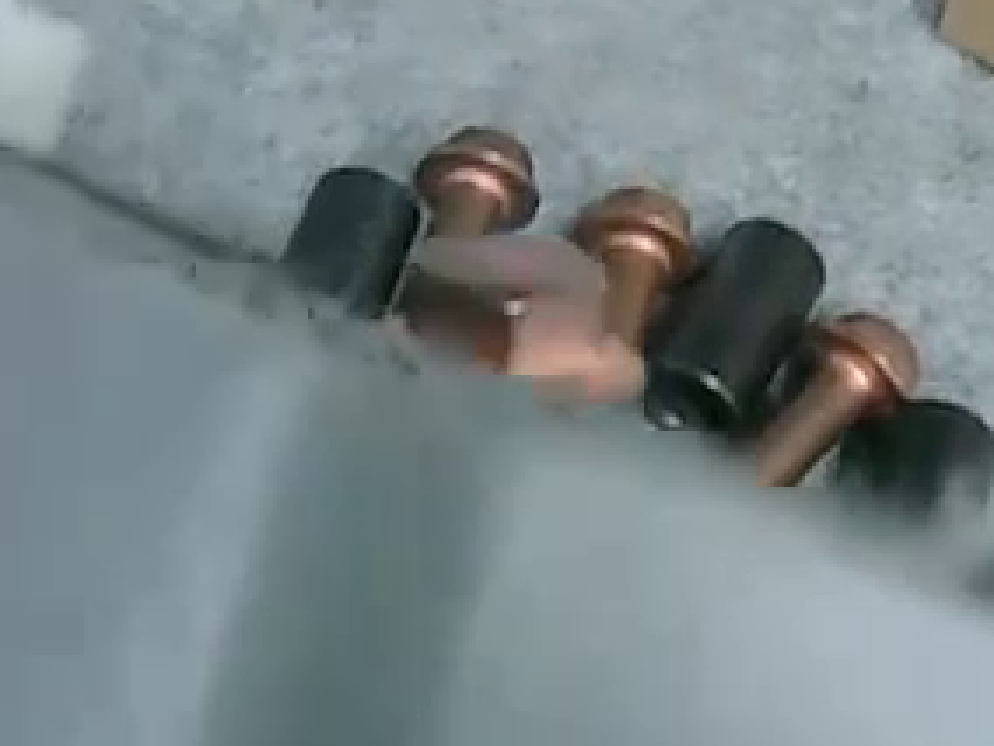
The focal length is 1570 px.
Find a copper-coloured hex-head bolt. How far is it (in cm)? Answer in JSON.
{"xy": [862, 355], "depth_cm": 22.6}
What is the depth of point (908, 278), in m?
0.253
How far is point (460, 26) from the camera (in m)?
0.287
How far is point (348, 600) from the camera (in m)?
0.066
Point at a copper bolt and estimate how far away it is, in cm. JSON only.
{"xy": [638, 225], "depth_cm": 24.0}
